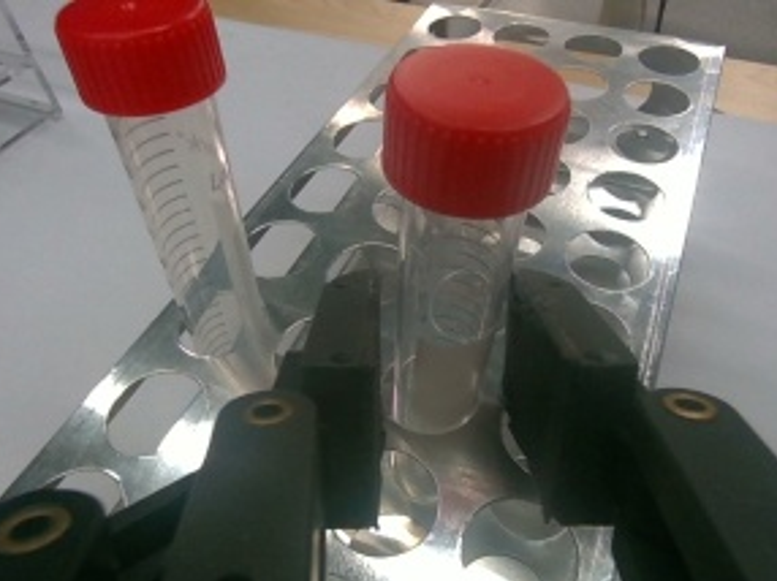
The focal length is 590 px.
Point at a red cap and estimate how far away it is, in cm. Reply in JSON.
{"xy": [139, 44], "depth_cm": 7.6}
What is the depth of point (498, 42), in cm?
19.7
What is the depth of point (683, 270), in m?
0.230
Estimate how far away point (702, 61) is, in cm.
18.2
